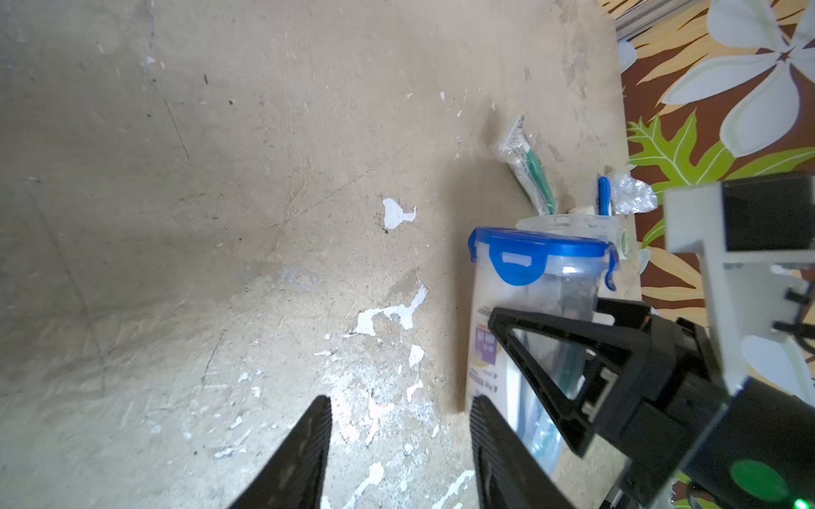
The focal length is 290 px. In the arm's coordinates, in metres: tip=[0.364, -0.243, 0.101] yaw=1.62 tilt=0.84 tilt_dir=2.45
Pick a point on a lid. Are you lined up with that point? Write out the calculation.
Lid: pixel (533, 244)
Where the gripper would land if lowered vertically: (313, 360)
Offset right in the picture ≈ 0.106 m
Offset up in the picture ≈ 0.062 m
Picture right, in the arm's axes = (cos(yaw), sin(yaw)) = (cos(1.62), sin(1.62)) = (-0.049, 0.999)
Picture up, in the arm's axes = (-sin(yaw), cos(yaw)) = (-0.999, -0.049)
Move = offset right · picture right + offset up · picture up = 0.106 · (-0.049, 0.999) + 0.062 · (-0.999, -0.049) = (-0.067, 0.103) m
Target = tip + move = (0.364, -0.243) + (-0.067, 0.103) = (0.297, -0.140) m
Length of the move = √((-0.067)² + 0.103²) = 0.123 m
Lined up (within 0.02 m)? 0.123 ≥ 0.02, so no
